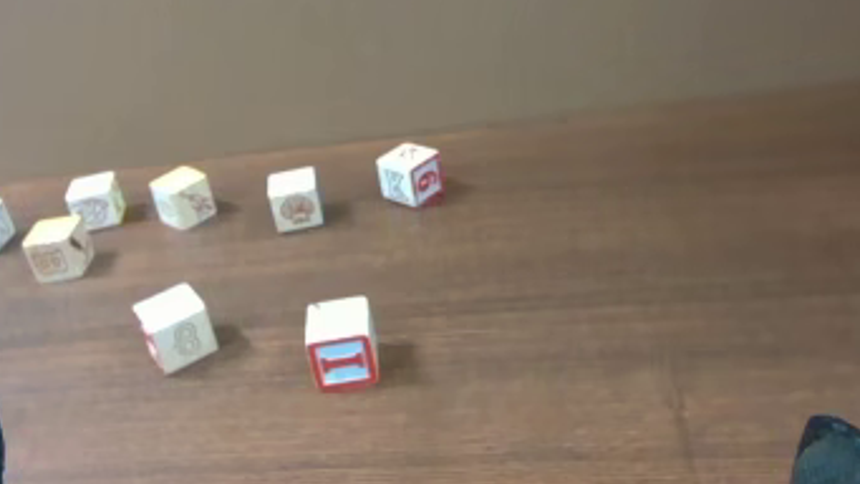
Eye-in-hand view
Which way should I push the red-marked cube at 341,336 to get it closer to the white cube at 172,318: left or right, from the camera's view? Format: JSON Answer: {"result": "left"}
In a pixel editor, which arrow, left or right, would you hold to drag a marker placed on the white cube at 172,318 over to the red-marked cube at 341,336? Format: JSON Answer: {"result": "right"}
